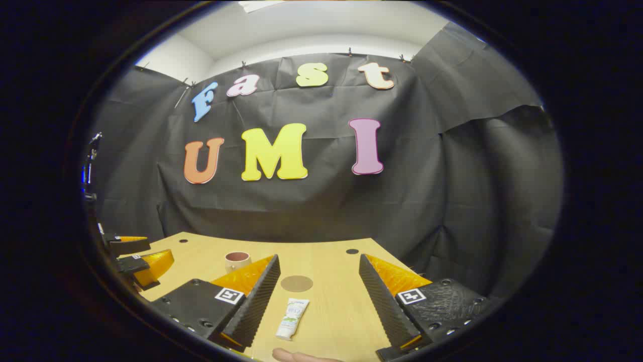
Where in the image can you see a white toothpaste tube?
(292, 311)

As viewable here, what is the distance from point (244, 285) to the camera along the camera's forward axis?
8.8 centimetres

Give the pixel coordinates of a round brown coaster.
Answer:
[296,283]
